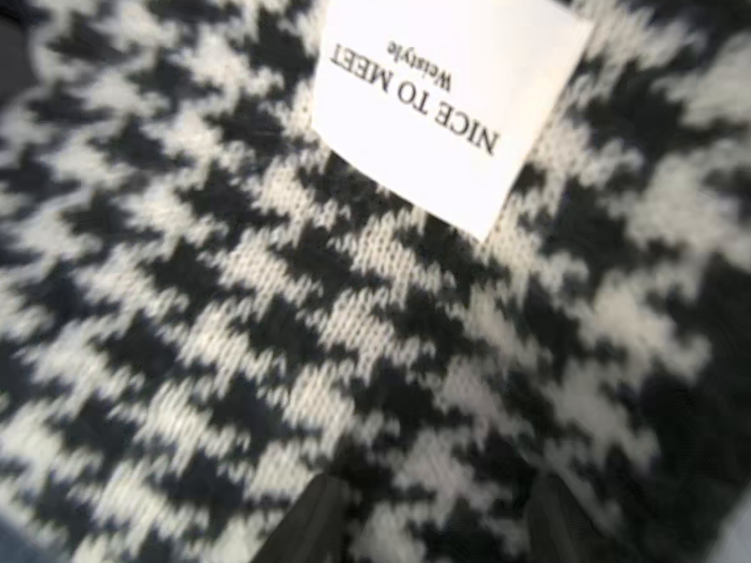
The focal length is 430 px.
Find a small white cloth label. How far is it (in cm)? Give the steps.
Pixel: (447, 83)
Edges: (324, 19), (541, 131)
Apparent size = sqrt((541 - 324)^2 + (131 - 19)^2) = 244 px
Actual size: about 4.8 cm
Depth = focal length * actual size / apparent size = 430 * 4.8 / 244 = 8.5 cm
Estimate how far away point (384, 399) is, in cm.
9.6
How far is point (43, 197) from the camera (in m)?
0.097
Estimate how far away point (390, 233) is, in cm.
9.5
